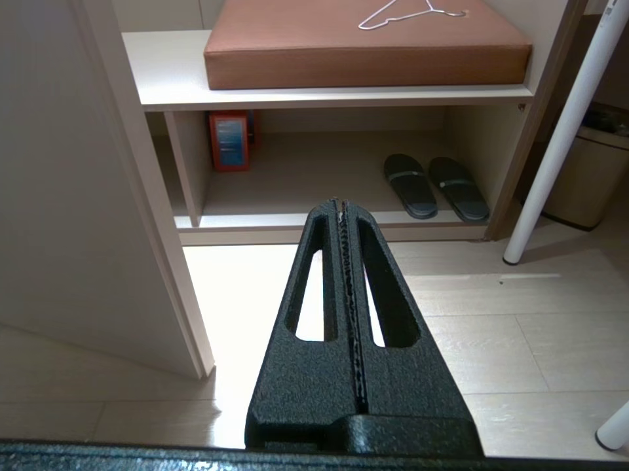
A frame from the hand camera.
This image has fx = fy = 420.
Tell me if the surface at (x=386, y=172) is beyond 90 centimetres from the camera.
[a] No
[b] Yes
[b] Yes
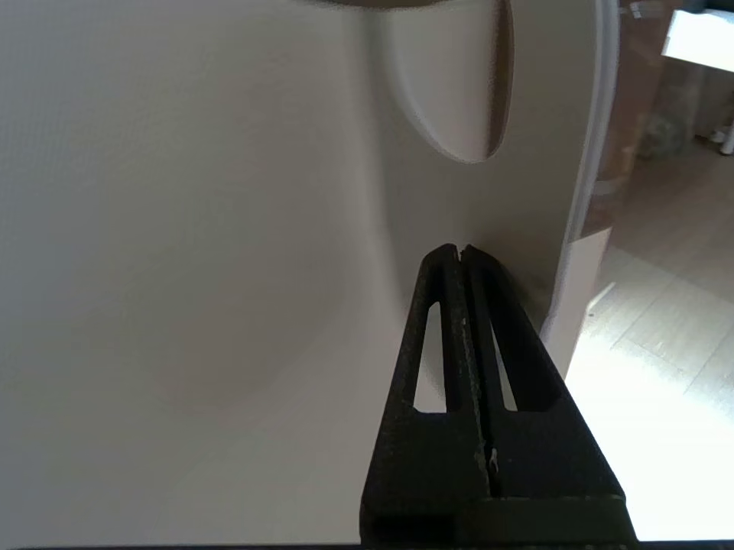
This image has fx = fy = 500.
Tell me if the surface at (x=544, y=266) is beyond 8 centimetres from the camera.
[a] No
[b] Yes
[b] Yes
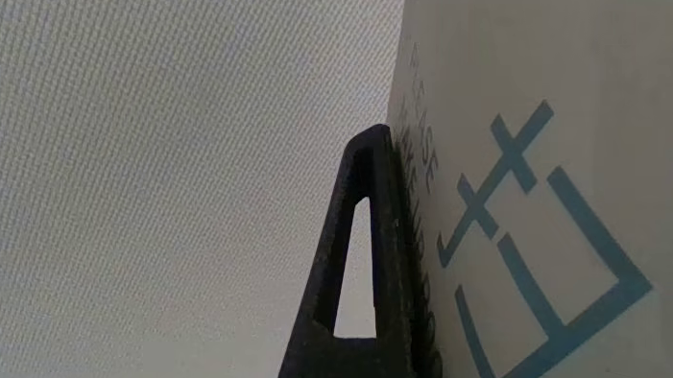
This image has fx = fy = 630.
Tell me if the surface at (x=370, y=91) is beyond 10 centimetres from the camera.
[a] No
[b] Yes
[b] Yes
